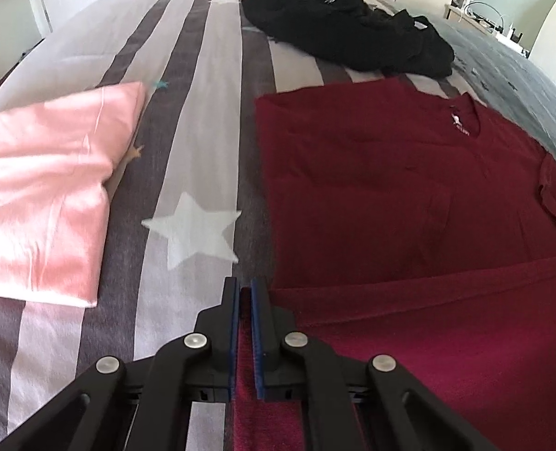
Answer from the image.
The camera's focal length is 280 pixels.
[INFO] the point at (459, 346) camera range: 15 centimeters
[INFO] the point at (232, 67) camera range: 31 centimeters
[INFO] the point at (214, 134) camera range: 24 centimeters
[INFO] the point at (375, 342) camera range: 15 centimeters
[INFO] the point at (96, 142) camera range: 20 centimeters
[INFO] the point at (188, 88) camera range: 28 centimeters
